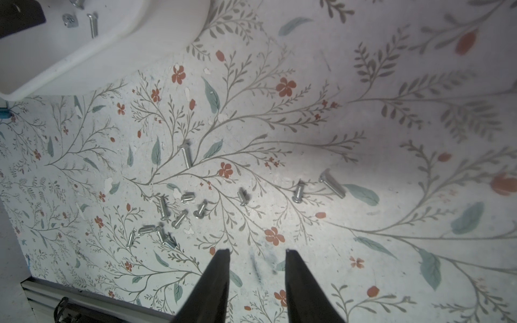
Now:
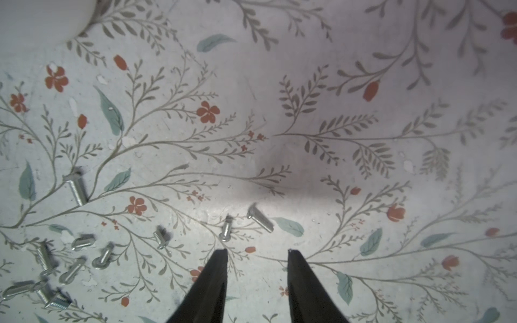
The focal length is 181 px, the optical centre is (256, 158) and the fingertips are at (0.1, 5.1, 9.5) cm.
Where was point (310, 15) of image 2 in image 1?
out of view
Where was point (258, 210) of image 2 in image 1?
[330, 176]
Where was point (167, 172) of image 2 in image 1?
[249, 141]
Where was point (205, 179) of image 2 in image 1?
[281, 147]
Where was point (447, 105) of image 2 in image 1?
out of view
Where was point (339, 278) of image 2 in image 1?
[423, 256]
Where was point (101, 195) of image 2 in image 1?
[201, 161]
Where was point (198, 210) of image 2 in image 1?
[274, 175]
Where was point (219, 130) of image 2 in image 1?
[294, 102]
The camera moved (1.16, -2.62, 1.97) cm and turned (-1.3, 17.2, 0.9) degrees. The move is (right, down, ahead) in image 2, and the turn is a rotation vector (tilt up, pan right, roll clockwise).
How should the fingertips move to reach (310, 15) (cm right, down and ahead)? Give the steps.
In image 1: out of view, so can't triangulate
Estimated depth ≈ 10.3 cm
Right of the camera ≈ 3.1 cm
Down from the camera ≈ -7.6 cm
Offset = (right, down, depth) − fingertips = (3.1, -7.6, 10.3) − (0.1, 5.1, 9.5) = (3.0, -12.7, 0.8) cm
If I closed now, would that point be between the fingertips? no
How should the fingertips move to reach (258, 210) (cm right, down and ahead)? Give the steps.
In image 1: (330, 176)
Lens distortion: small
With the camera's turn undone = (330, 176) rotated by (1.3, -17.2, -0.9) degrees = (272, 170)
Shift in y = 170 − 210 = -40 px
Pixels from centre = 170 − 158 = 12 px
Depth = (focal length × move down − pixels from centre × move ahead) / shift = (181 × (-2.62) − 12 × 1.97) / (-40) = (-474.22 − 23.64) / (-40) = -497.86 / (-40) = 12.4 cm
Right of the camera ≈ 0.2 cm
Down from the camera ≈ 3.3 cm
Offset = (right, down, depth) − fingertips = (0.2, 3.3, 12.4) − (0.1, 5.1, 9.5) = (0.1, -1.8, 2.9) cm
If I closed now, would that point be between the fingertips? no
